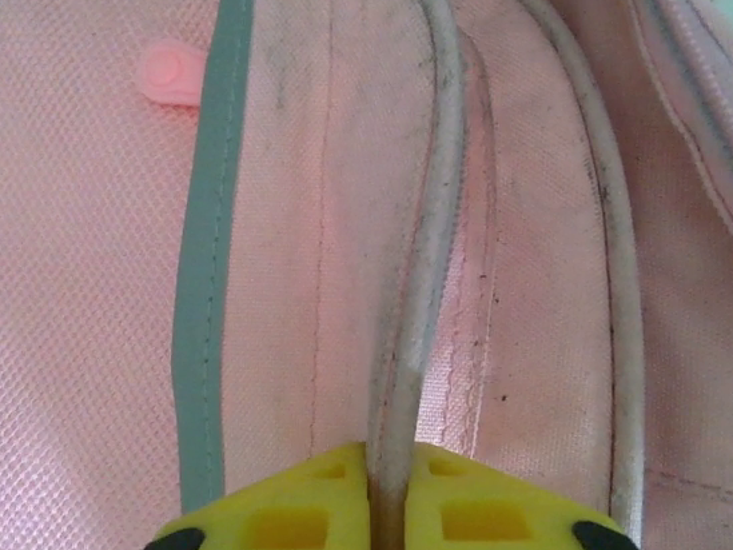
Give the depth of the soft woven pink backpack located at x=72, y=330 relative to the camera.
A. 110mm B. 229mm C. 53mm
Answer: A
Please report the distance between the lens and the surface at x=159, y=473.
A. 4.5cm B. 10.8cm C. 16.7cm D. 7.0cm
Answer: B
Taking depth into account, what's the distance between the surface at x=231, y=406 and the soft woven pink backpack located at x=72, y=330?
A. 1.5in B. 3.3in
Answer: A
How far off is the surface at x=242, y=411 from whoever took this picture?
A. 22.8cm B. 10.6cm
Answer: B
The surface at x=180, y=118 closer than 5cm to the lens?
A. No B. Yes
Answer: A
